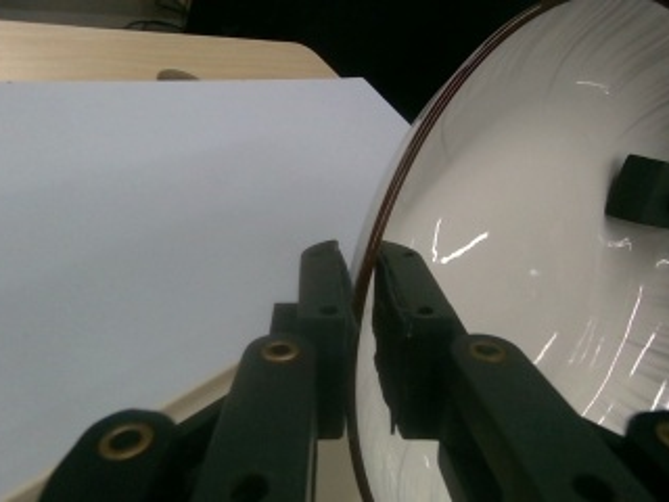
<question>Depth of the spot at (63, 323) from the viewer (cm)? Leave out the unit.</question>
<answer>20.7</answer>
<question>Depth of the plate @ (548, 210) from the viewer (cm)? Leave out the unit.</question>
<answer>17.1</answer>
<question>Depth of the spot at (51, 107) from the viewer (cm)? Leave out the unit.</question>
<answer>28.5</answer>
